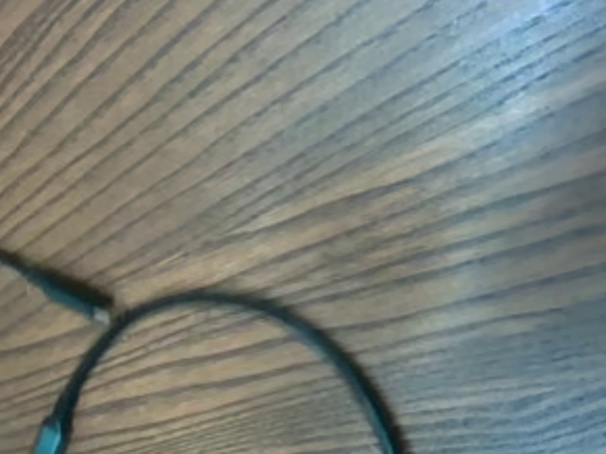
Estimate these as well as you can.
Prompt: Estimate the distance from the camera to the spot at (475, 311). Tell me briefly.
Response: Somewhere near 18.7 centimeters.

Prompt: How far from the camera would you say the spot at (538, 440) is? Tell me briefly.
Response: Somewhere near 18.7 centimeters.

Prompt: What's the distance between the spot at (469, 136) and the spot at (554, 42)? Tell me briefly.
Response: Roughly 2.8 centimeters.

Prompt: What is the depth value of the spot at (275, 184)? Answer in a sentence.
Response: Its depth is about 20.1 centimeters.

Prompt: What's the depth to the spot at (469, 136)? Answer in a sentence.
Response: I'd say 17.8 centimeters.

